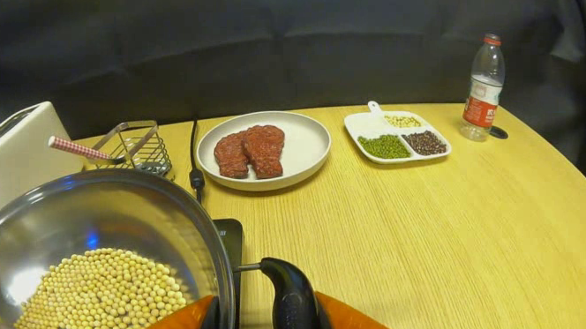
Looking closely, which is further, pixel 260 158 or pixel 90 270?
pixel 260 158

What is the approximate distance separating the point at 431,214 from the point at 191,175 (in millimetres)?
318

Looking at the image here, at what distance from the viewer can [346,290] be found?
24.5cm

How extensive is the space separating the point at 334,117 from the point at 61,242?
0.503 meters

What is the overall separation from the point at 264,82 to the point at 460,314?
53.3 centimetres

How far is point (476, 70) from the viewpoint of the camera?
39.8 cm

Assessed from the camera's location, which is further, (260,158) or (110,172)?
(260,158)

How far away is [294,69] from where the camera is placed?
1.753 ft

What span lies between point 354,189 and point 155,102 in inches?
17.55

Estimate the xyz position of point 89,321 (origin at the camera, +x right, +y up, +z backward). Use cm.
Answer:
(-14.6, -13.1, -13.7)

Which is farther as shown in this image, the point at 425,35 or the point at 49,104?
the point at 425,35

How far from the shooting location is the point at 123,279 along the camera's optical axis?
0.175 metres

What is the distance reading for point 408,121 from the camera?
19.62 inches

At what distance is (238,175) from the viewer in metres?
0.378

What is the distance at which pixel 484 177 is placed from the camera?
1.213 ft

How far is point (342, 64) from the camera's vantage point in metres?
0.535

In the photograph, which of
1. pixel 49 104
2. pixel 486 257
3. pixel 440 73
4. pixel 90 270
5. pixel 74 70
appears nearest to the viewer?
pixel 90 270

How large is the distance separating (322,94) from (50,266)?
0.560 metres

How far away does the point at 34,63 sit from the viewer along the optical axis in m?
0.398

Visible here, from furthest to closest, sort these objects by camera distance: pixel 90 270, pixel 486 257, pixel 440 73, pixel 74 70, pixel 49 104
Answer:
pixel 440 73 → pixel 74 70 → pixel 49 104 → pixel 486 257 → pixel 90 270

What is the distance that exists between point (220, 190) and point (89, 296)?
247mm

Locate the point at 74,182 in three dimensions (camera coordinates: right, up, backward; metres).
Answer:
(-0.195, -0.015, -0.200)

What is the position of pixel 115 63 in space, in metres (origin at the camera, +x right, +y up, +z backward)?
(-0.351, 0.244, -0.461)
